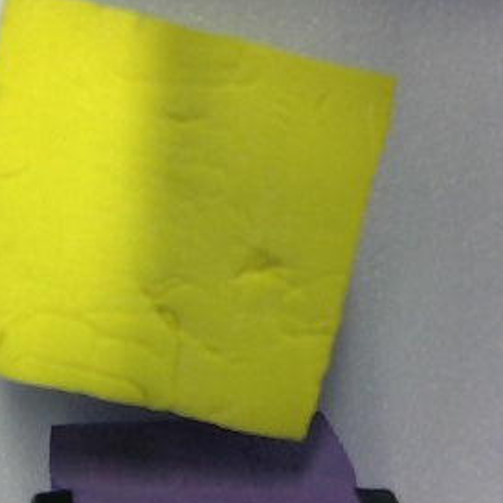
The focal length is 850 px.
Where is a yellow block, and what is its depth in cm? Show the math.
Position in the image: (169, 186)
Opposite edges: (121, 401), (203, 34)
Span in pixels = √((203 - 121)² + (401 - 34)²) = 376 px
Actual span ≈ 5.8 cm
Depth = focal length × actual span / span in pixels = 850 × 5.8 / 376 = 13.1 cm
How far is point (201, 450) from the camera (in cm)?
15.9
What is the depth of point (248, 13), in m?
0.188
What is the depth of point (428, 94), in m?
0.192
